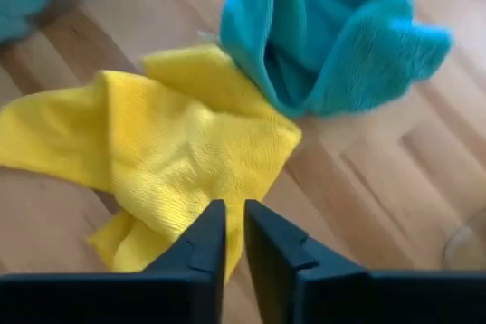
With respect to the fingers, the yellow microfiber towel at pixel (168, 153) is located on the left.
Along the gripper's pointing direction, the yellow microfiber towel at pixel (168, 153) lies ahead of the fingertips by 4 inches.
